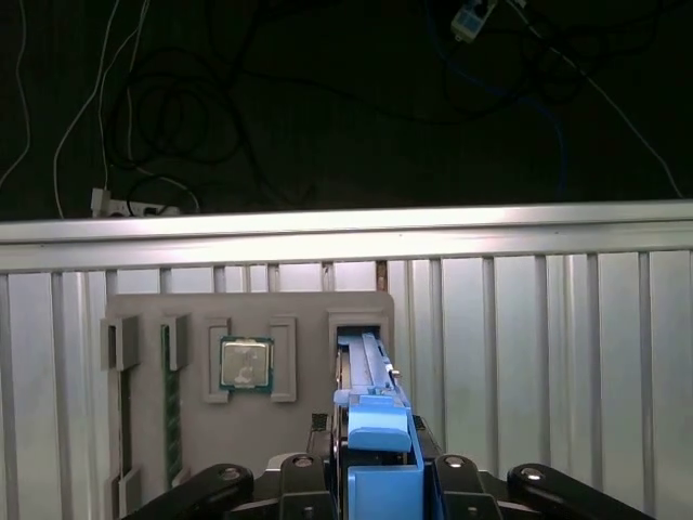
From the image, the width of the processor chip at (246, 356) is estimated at 3.4 centimeters.
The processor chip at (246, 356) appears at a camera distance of 29.5 centimeters.
